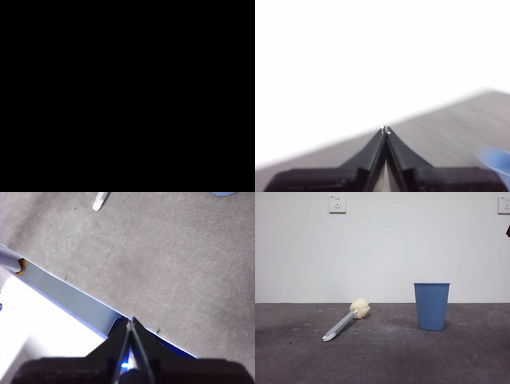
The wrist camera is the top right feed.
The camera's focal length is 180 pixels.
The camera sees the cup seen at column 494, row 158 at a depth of 47.5cm.
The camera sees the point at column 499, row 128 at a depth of 73.5cm.
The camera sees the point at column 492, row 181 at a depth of 5.2cm.
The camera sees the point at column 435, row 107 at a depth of 97.6cm.
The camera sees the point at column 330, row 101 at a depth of 73.8cm.
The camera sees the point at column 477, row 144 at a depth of 66.0cm.
